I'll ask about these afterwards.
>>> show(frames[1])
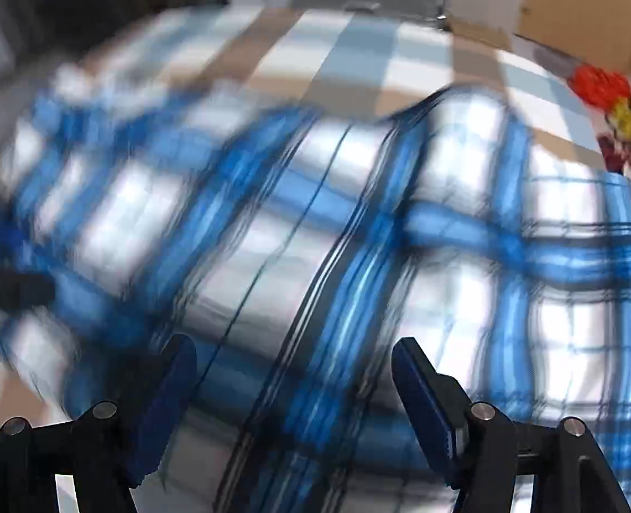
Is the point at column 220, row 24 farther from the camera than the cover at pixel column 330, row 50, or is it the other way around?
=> point at column 220, row 24
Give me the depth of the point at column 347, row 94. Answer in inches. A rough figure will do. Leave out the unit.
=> 10
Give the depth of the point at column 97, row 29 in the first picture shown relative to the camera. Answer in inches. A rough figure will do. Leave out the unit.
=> 49
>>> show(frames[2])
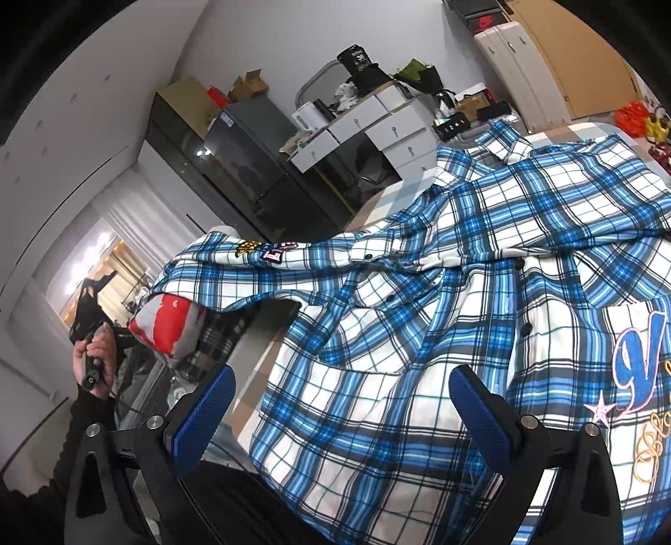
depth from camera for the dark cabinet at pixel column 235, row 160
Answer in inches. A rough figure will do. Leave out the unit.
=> 69
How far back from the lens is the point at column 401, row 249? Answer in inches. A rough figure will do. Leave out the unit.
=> 13
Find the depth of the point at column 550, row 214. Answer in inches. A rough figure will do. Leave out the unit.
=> 8
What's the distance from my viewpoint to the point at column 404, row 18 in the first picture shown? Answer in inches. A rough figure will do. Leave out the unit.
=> 33
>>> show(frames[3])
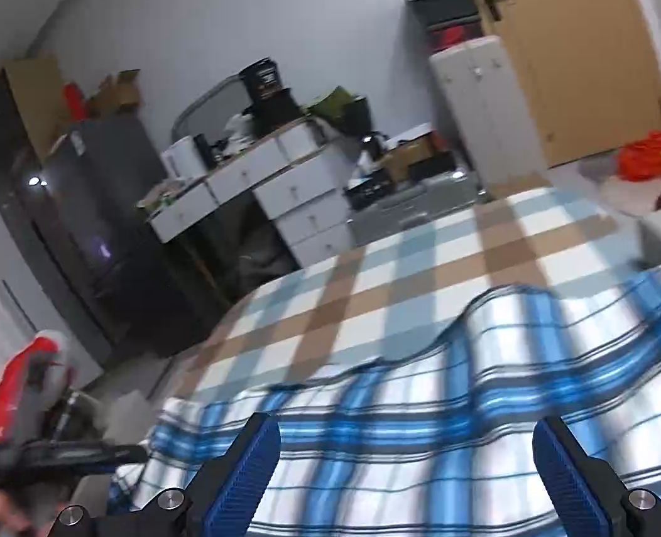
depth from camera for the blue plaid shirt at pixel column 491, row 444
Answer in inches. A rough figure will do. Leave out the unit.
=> 8
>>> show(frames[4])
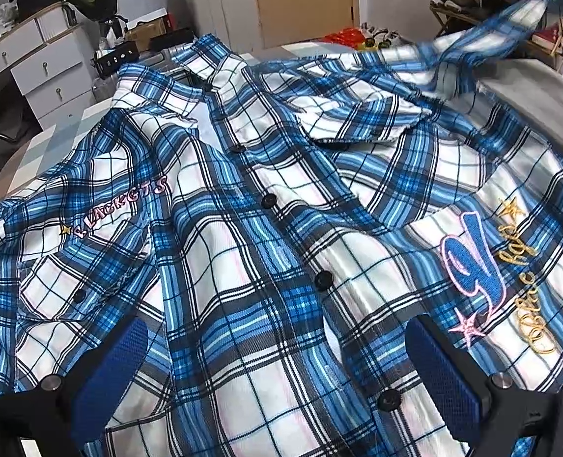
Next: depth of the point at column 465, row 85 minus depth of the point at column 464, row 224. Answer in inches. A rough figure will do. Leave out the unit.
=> 3
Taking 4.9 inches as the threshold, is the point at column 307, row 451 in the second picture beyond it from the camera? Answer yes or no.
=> Yes.
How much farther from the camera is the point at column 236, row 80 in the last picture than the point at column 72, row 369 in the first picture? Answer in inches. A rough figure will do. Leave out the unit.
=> 8
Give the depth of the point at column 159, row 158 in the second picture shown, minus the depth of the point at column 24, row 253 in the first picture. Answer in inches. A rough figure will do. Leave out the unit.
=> 74
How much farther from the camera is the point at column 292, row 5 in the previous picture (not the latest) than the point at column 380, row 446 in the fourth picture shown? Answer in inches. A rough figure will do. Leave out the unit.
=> 59
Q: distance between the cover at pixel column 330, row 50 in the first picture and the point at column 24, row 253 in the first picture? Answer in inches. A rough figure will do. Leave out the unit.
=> 12
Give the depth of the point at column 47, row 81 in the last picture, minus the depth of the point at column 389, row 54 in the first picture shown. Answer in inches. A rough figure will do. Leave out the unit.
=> 24
